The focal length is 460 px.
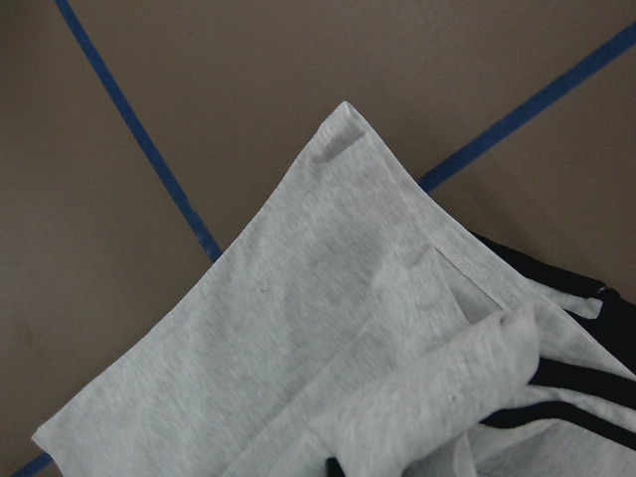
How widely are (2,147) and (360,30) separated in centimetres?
30.4

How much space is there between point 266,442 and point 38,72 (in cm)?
33.5

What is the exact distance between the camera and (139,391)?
321 millimetres

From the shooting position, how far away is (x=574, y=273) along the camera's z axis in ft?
0.80

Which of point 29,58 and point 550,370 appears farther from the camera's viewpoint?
point 29,58

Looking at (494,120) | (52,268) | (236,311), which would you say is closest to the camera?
(494,120)

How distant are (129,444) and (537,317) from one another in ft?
0.92

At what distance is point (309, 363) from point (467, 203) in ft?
0.44

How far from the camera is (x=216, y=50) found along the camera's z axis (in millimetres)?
319

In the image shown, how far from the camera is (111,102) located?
345 millimetres

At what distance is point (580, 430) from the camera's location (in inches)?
9.08

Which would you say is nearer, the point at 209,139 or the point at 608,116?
the point at 608,116

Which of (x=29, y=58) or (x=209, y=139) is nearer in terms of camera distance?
(x=209, y=139)

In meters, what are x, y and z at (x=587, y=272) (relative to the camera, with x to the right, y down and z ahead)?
(0.143, 0.019, 0.244)

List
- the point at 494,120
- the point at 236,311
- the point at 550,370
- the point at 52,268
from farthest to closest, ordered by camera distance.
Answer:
the point at 52,268 > the point at 236,311 > the point at 494,120 > the point at 550,370

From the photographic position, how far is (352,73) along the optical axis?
0.942 feet

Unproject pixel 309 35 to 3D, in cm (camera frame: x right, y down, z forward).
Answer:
(-0.6, -13.1, 29.8)

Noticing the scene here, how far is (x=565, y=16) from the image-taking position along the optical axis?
25.2 centimetres

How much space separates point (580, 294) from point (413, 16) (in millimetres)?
185

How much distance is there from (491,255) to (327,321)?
0.10 m

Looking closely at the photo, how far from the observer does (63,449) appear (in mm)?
335

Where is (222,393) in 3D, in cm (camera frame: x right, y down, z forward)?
(-6.3, 10.2, 30.0)

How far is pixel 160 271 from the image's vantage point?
1.068 ft
